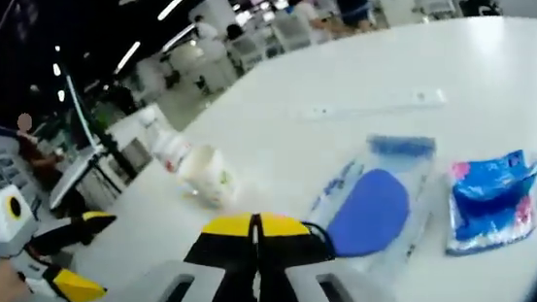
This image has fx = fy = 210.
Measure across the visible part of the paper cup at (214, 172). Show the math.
True size ≈ 5.9 cm
Edge pixels: (195, 190), (226, 163)
Apparent size = √((226 − 195)² + (190 − 163)²) = 41 px
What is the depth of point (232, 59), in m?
3.589
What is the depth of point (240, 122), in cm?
53.9
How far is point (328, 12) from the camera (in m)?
2.558
